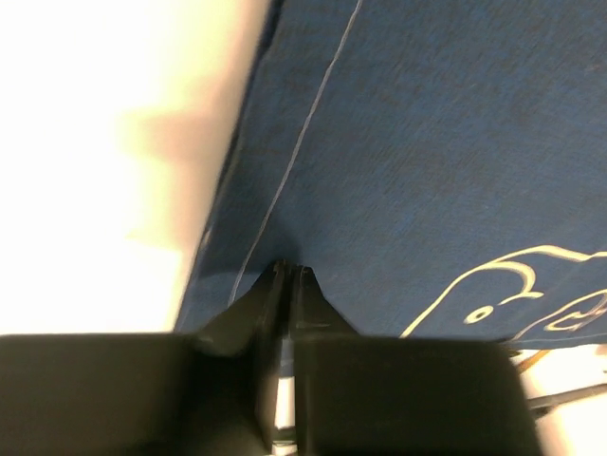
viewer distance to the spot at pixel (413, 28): 9.5 cm
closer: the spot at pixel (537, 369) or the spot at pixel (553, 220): the spot at pixel (553, 220)
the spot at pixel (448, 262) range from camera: 18.5 cm
